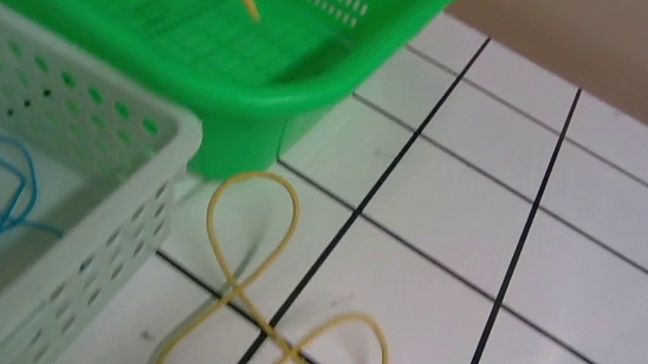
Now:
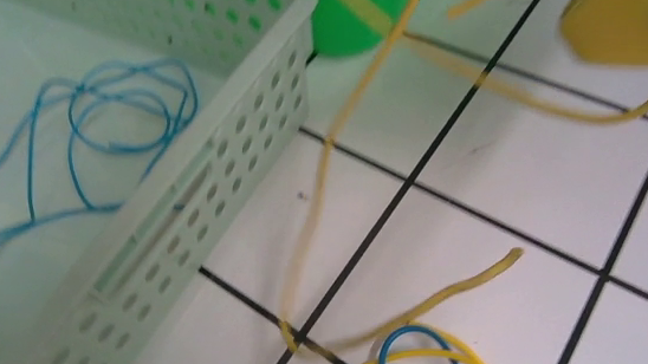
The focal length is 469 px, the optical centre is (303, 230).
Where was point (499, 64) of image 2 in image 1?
[363, 213]
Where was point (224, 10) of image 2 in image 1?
[89, 111]
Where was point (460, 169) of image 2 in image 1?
[319, 322]
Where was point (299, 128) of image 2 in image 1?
[157, 251]
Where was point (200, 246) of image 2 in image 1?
out of view
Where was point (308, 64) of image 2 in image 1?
hidden
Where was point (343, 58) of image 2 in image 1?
[214, 176]
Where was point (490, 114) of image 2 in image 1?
[351, 264]
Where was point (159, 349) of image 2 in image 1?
out of view
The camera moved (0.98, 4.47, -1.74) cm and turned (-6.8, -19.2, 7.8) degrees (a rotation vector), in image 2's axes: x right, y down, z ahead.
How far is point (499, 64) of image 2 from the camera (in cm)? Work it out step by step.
Same point in image 1: (363, 213)
Lens distortion: small
Corrected for the turn = (363, 213) rotated by (6.8, 19.2, -7.8) degrees = (531, 131)
Parallax in y = 131 − 64 = 67 px
Pixels from centre = 131 − 230 = -99 px
Depth = (focal length × move down − pixels from centre × move ahead) / parallax = (469 × 4.47 − (-99) × (-1.74)) / 67 = (2096.43 − 172.26) / 67 = 1924.17 / 67 = 28.7 cm
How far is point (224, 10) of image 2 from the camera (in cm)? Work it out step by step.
Same point in image 1: (89, 111)
Lens distortion: small
Corrected for the turn = (89, 111) rotated by (6.8, 19.2, -7.8) degrees = (239, 82)
Parallax in y = 82 − 10 = 72 px
Pixels from centre = 82 − 230 = -148 px
Depth = (focal length × move down − pixels from centre × move ahead) / parallax = (469 × 4.47 − (-148) × (-1.74)) / 72 = (2096.43 − 257.52) / 72 = 1838.91 / 72 = 25.5 cm
